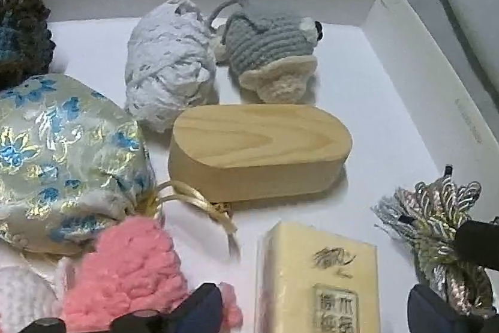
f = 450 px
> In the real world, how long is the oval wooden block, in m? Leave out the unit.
0.087
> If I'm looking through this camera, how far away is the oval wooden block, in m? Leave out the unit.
0.196
